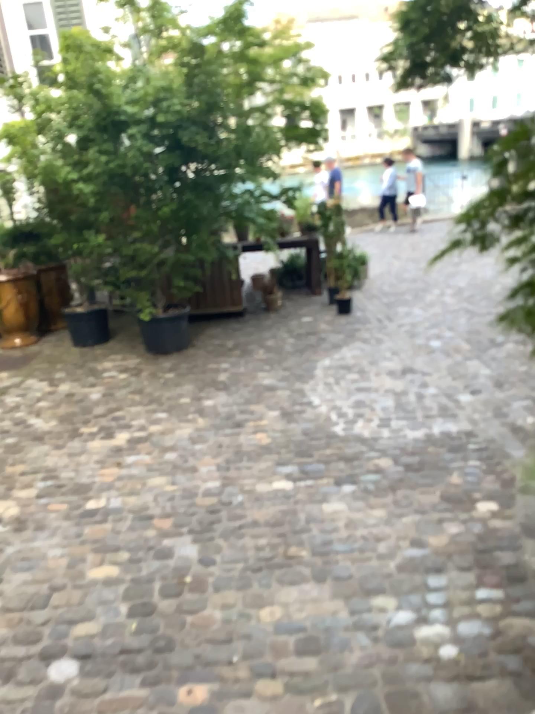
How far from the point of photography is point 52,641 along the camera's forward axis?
2.06 m

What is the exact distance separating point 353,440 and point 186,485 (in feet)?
3.32

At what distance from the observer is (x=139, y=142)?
15.1ft

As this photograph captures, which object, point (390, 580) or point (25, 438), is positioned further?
point (25, 438)

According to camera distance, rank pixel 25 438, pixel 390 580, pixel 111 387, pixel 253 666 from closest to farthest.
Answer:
1. pixel 253 666
2. pixel 390 580
3. pixel 25 438
4. pixel 111 387

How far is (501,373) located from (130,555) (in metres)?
2.95

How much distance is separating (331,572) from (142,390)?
2.57 m

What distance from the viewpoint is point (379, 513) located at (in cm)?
269

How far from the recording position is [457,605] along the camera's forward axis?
6.91ft

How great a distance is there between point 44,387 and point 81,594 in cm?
272

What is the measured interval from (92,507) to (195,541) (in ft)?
2.07

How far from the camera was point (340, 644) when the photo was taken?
195 centimetres

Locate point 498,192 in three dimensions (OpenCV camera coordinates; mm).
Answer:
(435, -293, 1101)

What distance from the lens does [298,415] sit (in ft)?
12.6

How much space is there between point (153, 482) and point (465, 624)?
1.69 metres

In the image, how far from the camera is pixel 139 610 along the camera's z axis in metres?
2.18

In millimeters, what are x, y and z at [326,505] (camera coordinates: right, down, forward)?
(282, 735, 2783)

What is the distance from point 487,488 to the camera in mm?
2820

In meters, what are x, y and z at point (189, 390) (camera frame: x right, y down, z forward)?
(-0.58, 0.31, 4.45)

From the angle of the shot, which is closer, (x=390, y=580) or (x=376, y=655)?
(x=376, y=655)

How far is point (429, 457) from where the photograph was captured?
316cm

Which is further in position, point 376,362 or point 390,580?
point 376,362

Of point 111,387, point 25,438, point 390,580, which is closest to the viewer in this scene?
point 390,580
